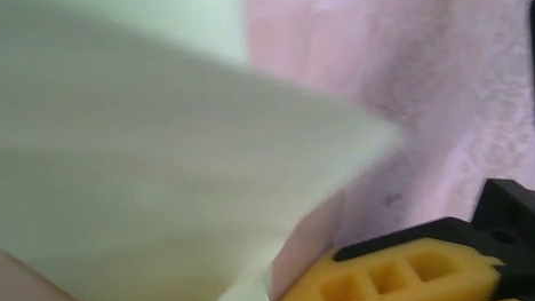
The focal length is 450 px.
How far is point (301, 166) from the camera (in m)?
0.100
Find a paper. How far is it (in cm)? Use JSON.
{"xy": [146, 172], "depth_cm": 6.9}
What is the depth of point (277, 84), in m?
0.088
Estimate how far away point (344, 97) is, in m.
0.110
